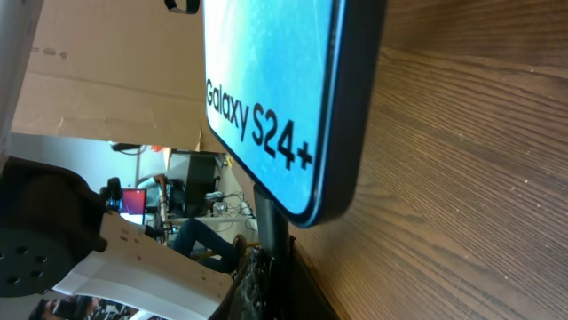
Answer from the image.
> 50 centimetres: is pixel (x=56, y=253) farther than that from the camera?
no
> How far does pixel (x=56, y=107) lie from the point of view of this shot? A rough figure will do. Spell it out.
sixty-five centimetres
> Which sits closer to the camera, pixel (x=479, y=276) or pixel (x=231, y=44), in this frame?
pixel (x=231, y=44)
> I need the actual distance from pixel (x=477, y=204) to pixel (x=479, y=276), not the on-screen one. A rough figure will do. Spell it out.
six centimetres
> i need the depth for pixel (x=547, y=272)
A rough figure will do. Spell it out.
twenty-one centimetres
